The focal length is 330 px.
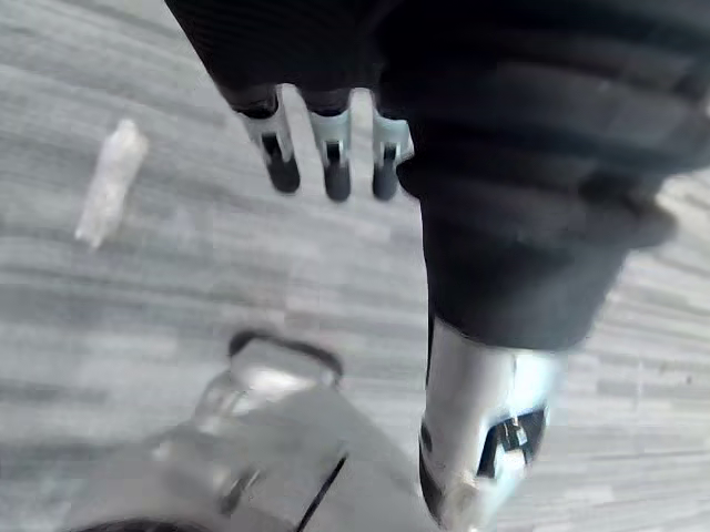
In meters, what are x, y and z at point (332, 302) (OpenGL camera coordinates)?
(-0.049, -0.039, -0.514)

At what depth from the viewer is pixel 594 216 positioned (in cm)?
6.2

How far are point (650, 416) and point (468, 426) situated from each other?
97.6 centimetres

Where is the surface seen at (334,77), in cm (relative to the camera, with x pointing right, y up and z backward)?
(-0.9, 6.0, -9.9)

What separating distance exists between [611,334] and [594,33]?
0.877 meters

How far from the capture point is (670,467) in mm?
788

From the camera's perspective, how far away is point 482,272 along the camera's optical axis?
0.236 feet

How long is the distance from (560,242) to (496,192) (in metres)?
0.016

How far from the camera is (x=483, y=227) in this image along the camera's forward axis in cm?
6.6

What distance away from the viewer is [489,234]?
66mm

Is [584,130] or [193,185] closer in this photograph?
[584,130]

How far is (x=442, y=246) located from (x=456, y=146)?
0.022m

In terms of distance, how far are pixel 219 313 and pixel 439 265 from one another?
44.0 cm

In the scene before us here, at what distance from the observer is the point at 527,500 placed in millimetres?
626

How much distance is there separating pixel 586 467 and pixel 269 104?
0.878m

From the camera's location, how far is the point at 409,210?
1.883 ft

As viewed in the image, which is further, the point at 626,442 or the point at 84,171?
the point at 626,442

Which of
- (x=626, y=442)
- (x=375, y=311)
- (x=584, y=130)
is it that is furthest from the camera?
(x=626, y=442)

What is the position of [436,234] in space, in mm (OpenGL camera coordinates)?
(17, 10, -76)

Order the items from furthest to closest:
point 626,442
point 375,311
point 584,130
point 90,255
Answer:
point 626,442, point 375,311, point 90,255, point 584,130

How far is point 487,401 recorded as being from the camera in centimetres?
8.7

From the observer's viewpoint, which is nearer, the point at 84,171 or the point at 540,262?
the point at 540,262

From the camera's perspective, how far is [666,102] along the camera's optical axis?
0.054 metres
